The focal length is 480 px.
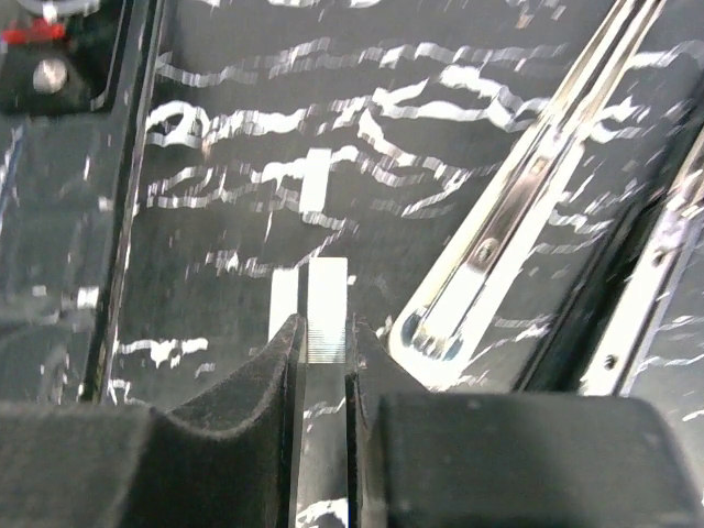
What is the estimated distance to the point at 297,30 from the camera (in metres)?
0.30

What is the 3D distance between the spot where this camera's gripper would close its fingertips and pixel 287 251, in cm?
9.8

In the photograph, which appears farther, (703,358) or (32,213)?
(32,213)

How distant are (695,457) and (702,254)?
9.7 centimetres

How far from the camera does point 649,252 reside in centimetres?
20.4

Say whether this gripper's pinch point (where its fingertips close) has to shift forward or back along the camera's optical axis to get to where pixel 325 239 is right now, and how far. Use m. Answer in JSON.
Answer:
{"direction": "forward", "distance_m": 0.093}

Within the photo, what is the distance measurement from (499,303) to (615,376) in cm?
5.9

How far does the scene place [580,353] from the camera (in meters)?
0.20

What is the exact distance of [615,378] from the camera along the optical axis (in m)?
0.18

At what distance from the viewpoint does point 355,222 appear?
0.805 feet

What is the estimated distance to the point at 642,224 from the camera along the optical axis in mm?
218

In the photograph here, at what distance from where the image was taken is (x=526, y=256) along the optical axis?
0.769ft

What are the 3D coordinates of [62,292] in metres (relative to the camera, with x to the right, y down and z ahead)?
(-0.146, 0.014, 0.238)

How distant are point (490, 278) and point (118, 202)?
0.648 ft

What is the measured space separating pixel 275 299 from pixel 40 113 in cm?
19.1

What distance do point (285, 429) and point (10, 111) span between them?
300mm

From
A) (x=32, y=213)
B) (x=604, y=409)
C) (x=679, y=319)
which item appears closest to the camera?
(x=604, y=409)

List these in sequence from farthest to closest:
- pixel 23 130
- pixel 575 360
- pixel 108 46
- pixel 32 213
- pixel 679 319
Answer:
pixel 108 46, pixel 23 130, pixel 32 213, pixel 679 319, pixel 575 360

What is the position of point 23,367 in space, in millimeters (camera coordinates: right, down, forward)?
(-155, 49, 223)

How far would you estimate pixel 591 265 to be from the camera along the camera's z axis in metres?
0.23

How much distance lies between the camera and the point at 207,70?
290 mm

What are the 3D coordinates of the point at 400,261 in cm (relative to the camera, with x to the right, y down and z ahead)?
(2.4, -0.1, 23.6)

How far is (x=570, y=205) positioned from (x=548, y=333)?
0.07m

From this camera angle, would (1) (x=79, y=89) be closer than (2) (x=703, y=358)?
No

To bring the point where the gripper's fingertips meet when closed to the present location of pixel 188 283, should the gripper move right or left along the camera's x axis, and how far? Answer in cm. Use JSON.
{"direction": "left", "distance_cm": 7.3}

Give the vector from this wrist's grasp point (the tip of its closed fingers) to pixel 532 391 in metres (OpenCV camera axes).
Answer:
(0.086, 0.035, 0.055)

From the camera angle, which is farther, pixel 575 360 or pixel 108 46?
pixel 108 46
